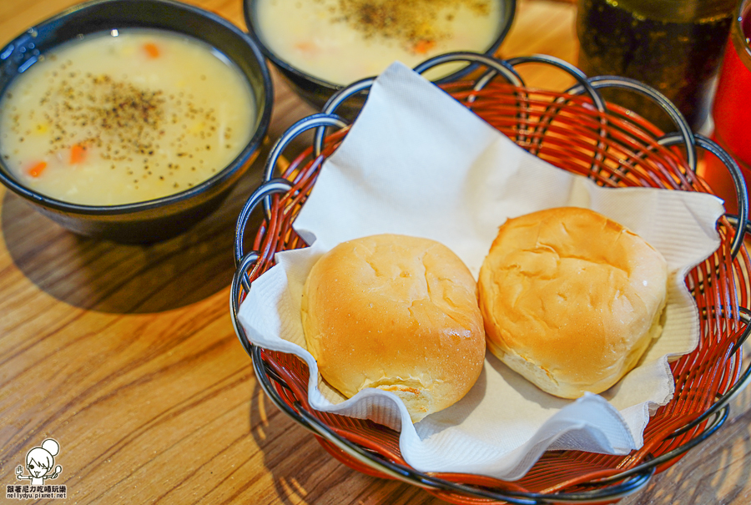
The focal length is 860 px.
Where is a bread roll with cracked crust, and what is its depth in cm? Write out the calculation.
Location: (571, 299)
Edge pixels: (497, 237), (639, 357)
Span in pixels = √((639 - 497)² + (357 - 237)²) = 186 px
True span ≈ 6.8 cm
Depth = focal length · true span / span in pixels = 860 · 6.8 / 186 = 31.4 cm
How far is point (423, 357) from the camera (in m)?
0.30
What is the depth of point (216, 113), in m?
0.40
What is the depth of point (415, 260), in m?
0.33
